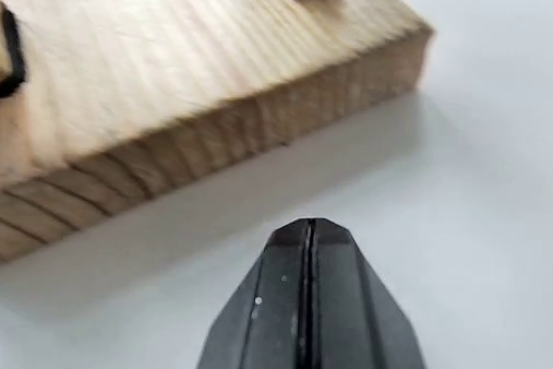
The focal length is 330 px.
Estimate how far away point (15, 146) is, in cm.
8.4
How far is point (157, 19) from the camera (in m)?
0.110
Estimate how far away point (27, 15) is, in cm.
10.9
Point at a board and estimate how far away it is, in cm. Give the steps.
Location: (173, 68)
Edge pixels: (10, 96), (393, 96)
Size in the image = 393 − 10 = 383 px
Real size ≈ 12.1 cm
Distance = focal length × real size ÷ size in the image = 330 × 12.1 ÷ 383 = 10.4 cm
